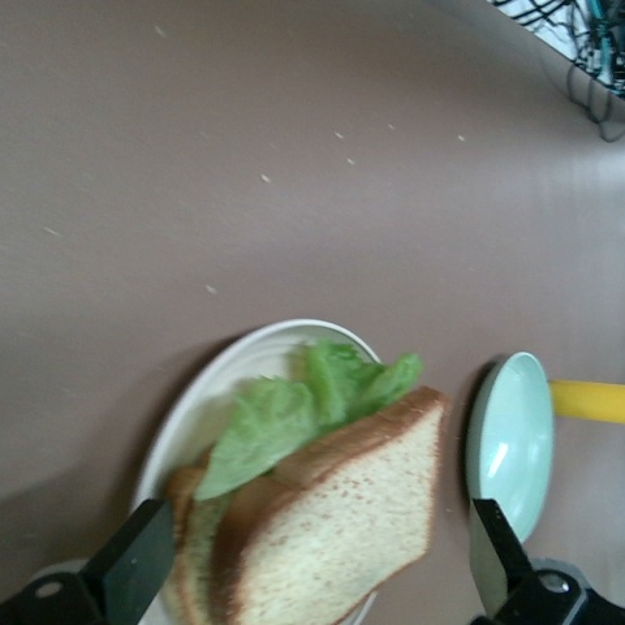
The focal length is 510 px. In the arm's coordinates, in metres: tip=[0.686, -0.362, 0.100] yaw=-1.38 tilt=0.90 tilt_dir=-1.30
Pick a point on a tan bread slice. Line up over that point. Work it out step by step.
Tan bread slice: pixel (311, 534)
Spot straight below the gripper: (161, 456)
Gap right in the image ≈ 0.034 m
Gap up in the image ≈ -0.031 m
Image right, in the arm's axes = (cos(yaw), sin(yaw)) = (cos(-1.38), sin(-1.38)) = (0.190, -0.982)
Image up, in the arm's axes = (-sin(yaw), cos(yaw)) = (0.982, 0.190)
Move = gap right × image right + gap up × image up = 0.034 × (0.190, -0.982) + (-0.031) × (0.982, 0.190) = (-0.024, -0.039) m
New position = tip + move = (0.686, -0.362) + (-0.024, -0.039) = (0.662, -0.401) m
Length of the move = √((-0.024)² + (-0.039)²) = 0.046 m
Lined up before moving (within 0.02 m)? 0.046 ≥ 0.02, so no
